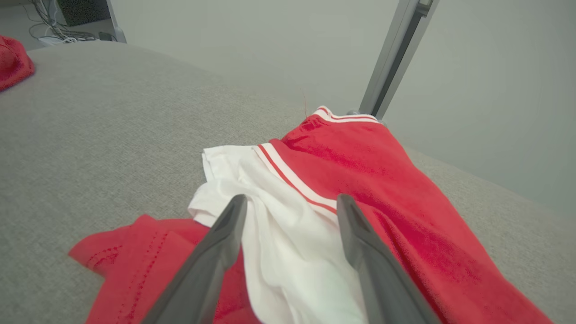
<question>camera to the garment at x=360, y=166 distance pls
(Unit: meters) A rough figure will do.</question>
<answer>0.16 m</answer>
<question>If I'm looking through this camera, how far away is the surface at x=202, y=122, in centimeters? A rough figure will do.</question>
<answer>24 cm</answer>
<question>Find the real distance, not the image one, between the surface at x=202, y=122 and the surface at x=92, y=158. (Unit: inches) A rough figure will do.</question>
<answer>4 in</answer>
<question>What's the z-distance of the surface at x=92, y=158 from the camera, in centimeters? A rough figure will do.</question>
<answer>18 cm</answer>
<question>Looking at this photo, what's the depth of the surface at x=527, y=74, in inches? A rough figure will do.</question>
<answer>16 in</answer>
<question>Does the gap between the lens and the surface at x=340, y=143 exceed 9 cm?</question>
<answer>yes</answer>
